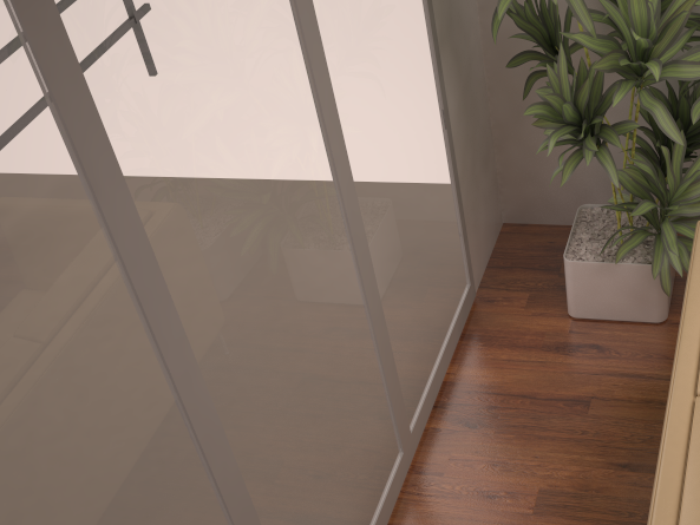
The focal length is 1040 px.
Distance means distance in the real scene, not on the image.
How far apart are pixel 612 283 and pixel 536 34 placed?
1049 mm

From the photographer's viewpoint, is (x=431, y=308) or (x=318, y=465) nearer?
(x=318, y=465)

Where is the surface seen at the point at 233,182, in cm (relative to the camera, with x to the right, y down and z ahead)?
(-28, -19, 256)

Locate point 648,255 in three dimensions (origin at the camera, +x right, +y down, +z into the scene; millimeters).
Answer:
(1217, -32, 4194)

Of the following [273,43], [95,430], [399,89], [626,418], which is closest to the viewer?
[95,430]

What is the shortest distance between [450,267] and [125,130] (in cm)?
231

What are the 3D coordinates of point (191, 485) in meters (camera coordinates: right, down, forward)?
(-0.37, 0.52, 2.41)

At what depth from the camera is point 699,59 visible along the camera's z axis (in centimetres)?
351

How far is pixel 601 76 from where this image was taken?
3.75 m

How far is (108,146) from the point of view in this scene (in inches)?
82.0

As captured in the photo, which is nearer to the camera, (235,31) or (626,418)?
(235,31)

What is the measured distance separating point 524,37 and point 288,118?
1.52 metres

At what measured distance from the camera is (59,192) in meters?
1.96

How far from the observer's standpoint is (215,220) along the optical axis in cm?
249

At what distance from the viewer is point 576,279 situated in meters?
4.28

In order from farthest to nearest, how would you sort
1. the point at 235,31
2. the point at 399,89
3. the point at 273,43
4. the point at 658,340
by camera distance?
the point at 658,340
the point at 399,89
the point at 273,43
the point at 235,31

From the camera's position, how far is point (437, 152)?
13.3 ft

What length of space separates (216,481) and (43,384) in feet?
2.29

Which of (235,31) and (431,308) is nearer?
(235,31)

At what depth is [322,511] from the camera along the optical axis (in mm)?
3134

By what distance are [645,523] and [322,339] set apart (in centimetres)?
134

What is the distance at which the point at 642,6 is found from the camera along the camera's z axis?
3.38 m

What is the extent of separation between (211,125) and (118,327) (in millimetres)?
569
